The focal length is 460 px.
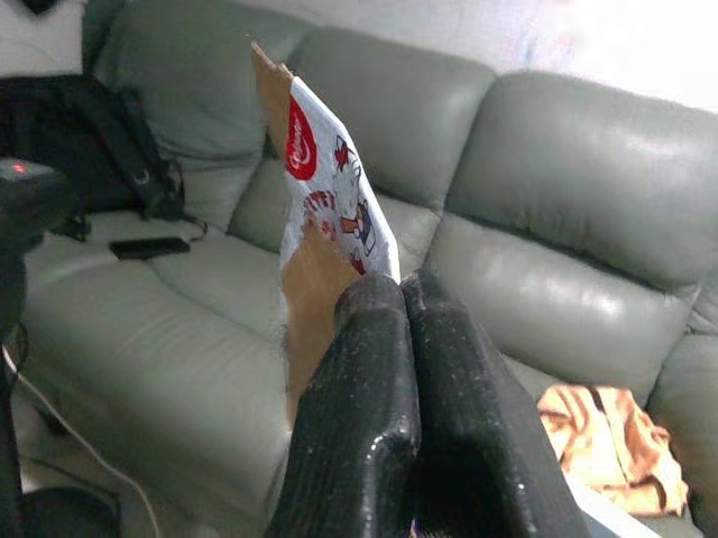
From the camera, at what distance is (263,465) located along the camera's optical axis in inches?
25.77

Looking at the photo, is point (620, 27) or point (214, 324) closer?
point (214, 324)

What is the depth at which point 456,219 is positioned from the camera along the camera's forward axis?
1038 millimetres

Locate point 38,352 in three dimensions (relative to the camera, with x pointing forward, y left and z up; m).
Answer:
(0.845, 0.589, -0.167)

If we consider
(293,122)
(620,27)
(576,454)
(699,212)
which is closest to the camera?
(293,122)

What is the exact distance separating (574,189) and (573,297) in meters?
0.216

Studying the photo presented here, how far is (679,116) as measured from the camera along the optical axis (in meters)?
0.908

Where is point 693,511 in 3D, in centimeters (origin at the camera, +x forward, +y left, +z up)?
(66.7, -49.5, -36.5)

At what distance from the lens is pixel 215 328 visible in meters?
0.821

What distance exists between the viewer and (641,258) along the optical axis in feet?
2.925

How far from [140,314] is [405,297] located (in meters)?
0.846

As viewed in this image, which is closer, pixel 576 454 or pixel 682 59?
pixel 576 454

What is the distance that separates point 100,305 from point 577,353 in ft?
3.010

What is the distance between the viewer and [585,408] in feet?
2.580

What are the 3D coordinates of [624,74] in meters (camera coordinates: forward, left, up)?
(1.064, -0.630, 0.443)

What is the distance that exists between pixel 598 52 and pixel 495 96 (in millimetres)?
312

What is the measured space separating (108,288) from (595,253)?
0.964 metres

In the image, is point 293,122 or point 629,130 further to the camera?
point 629,130

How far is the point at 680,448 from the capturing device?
0.755 meters

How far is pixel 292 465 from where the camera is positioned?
0.057 m

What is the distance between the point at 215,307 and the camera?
88.2 cm

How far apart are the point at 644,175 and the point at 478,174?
12.32 inches

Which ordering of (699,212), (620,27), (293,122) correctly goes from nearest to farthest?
(293,122) → (699,212) → (620,27)
